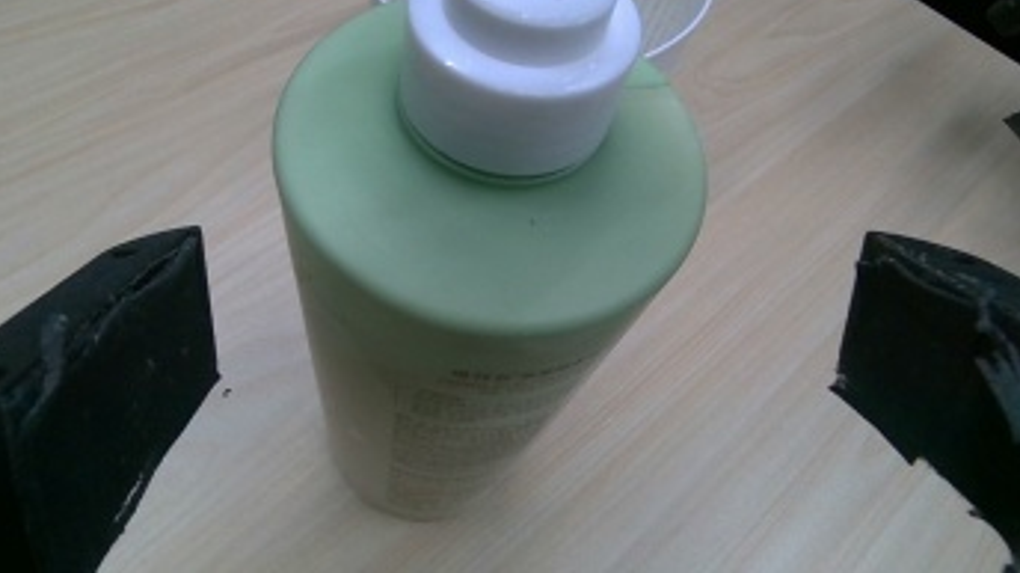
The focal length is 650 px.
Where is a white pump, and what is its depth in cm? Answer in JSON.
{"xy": [523, 16], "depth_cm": 8.3}
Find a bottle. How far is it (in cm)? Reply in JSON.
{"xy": [487, 158], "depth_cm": 9.7}
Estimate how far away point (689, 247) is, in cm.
10.9
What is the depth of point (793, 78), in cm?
41.8
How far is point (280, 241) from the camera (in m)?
0.304
